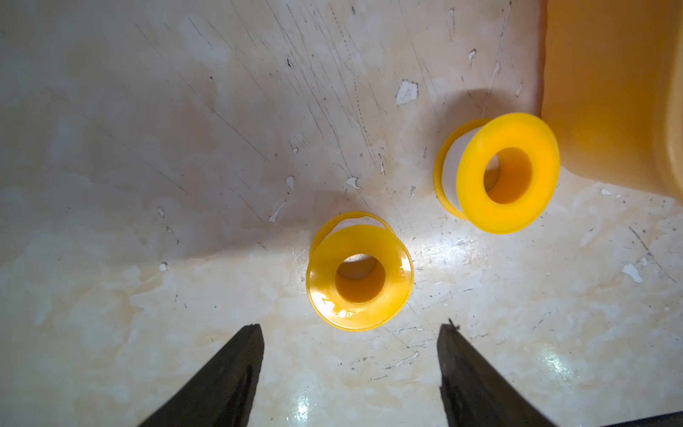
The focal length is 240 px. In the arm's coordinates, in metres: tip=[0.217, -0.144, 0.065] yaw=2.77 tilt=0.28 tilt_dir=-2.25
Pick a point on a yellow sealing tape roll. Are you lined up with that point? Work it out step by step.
Yellow sealing tape roll: pixel (360, 286)
Spot straight below the gripper: (338, 298)
Offset right in the picture ~ 0.015 m
Offset up in the picture ~ -0.002 m
Picture right, in the arm's axes = (cos(yaw), sin(yaw)) = (cos(2.77), sin(2.77)) = (-0.932, 0.363)
Picture up, in the arm's axes = (-sin(yaw), cos(yaw)) = (-0.363, -0.932)
Move = offset right * picture right + offset up * picture up = 0.015 * (-0.932, 0.363) + (-0.002) * (-0.363, -0.932) = (-0.013, 0.007) m
New position = tip + move = (0.217, -0.144) + (-0.013, 0.007) = (0.204, -0.137) m
Length of the move = sqrt((-0.013)**2 + 0.007**2) = 0.015 m
Lined up (within 0.02 m)? 0.015 < 0.02, so yes
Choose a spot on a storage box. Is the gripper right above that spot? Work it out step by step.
Storage box: pixel (610, 93)
Spot straight below the gripper: (338, 298)
Offset right in the picture ~ 0.113 m
Offset up in the picture ~ 0.092 m
Picture right, in the arm's axes = (cos(yaw), sin(yaw)) = (cos(2.77), sin(2.77)) = (-0.932, 0.363)
Picture up, in the arm's axes = (-sin(yaw), cos(yaw)) = (-0.363, -0.932)
Move = offset right * picture right + offset up * picture up = 0.113 * (-0.932, 0.363) + 0.092 * (-0.363, -0.932) = (-0.139, -0.045) m
New position = tip + move = (0.217, -0.144) + (-0.139, -0.045) = (0.078, -0.189) m
Length of the move = sqrt((-0.139)**2 + (-0.045)**2) = 0.146 m
Lined up (within 0.02 m)? 0.146 >= 0.02, so no
